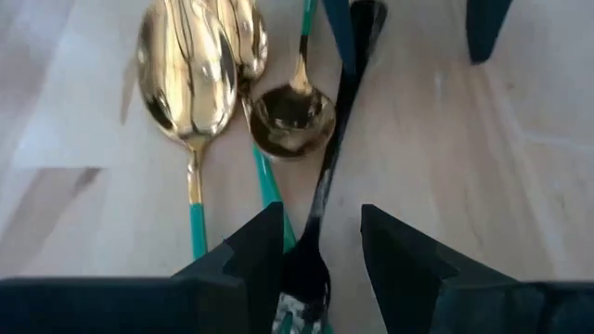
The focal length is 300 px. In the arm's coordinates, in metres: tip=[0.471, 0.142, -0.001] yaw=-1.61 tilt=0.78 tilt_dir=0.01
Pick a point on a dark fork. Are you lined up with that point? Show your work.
Dark fork: at (324, 186)
Going straight down, the gripper lands at: (323, 223)
Gap right in the image ~ 0.001 m
Gap up in the image ~ 0.016 m
Image right, in the arm's axes = (cos(yaw), sin(yaw)) = (cos(-1.61), sin(-1.61)) = (-0.039, -0.999)
Image up, in the arm's axes = (-sin(yaw), cos(yaw)) = (0.999, -0.039)
Move = gap right * image right + gap up * image up = 0.001 * (-0.039, -0.999) + 0.016 * (0.999, -0.039) = (0.016, -0.002) m
Goal = tip + move = (0.471, 0.142) + (0.016, -0.002) = (0.487, 0.140) m
Length of the move = sqrt(0.016**2 + (-0.002)**2) = 0.016 m
Lined up (within 0.02 m)? 0.016 < 0.02, so yes
